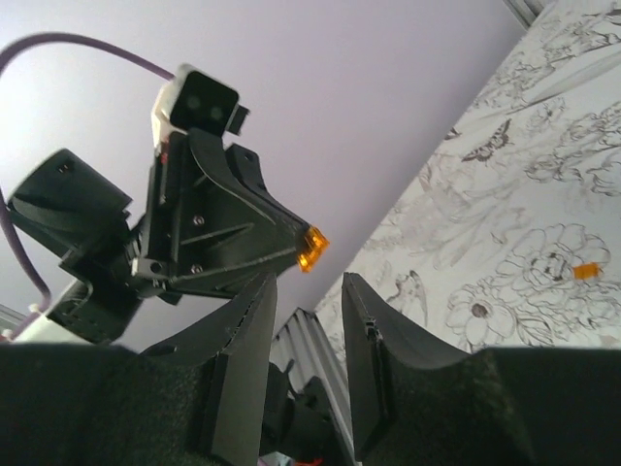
How much distance lies between pixel column 346, row 399 and pixel column 285, row 203, point to point?
(A) 164.8 cm (B) 352.1 cm (C) 36.1 cm (D) 77.2 cm
Answer: C
What depth would a depth sensor at the camera report for pixel column 573, row 291?
(A) 52.3 cm (B) 34.3 cm
Answer: B
What's the camera's distance to pixel column 346, row 399?
(A) 81.3 cm (B) 52.2 cm
Answer: B
Does pixel column 509, row 228 fall at a range of less than 30 cm from the camera?
(A) Yes (B) No
Answer: B
